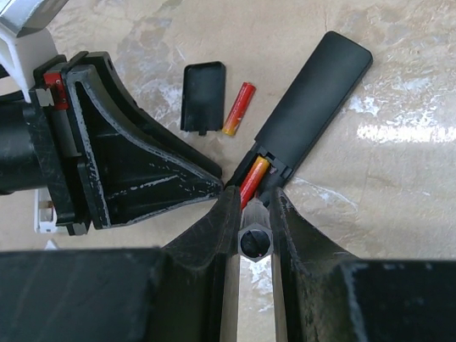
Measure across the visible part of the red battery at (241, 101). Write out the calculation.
Real size: about 4.3 cm
Edges: (227, 134), (250, 83)
Size in pixels = sqrt((250 - 227)^2 + (134 - 83)^2) = 56 px
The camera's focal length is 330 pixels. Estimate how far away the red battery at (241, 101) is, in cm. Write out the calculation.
Depth = focal length * real size / size in pixels = 330 * 4.3 / 56 = 25.3 cm
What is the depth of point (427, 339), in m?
0.030
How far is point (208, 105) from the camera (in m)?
0.275
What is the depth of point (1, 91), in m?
0.406
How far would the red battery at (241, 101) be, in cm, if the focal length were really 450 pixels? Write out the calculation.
Depth = focal length * real size / size in pixels = 450 * 4.3 / 56 = 34.6 cm
